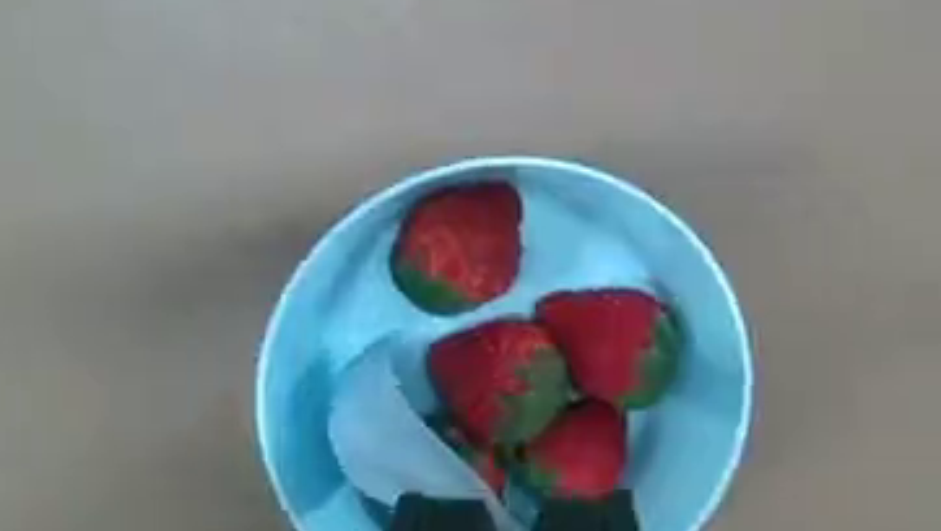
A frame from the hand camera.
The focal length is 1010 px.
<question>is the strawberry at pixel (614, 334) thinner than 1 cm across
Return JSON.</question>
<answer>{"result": false}</answer>
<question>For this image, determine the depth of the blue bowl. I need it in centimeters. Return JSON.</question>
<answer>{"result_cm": 27.3}</answer>
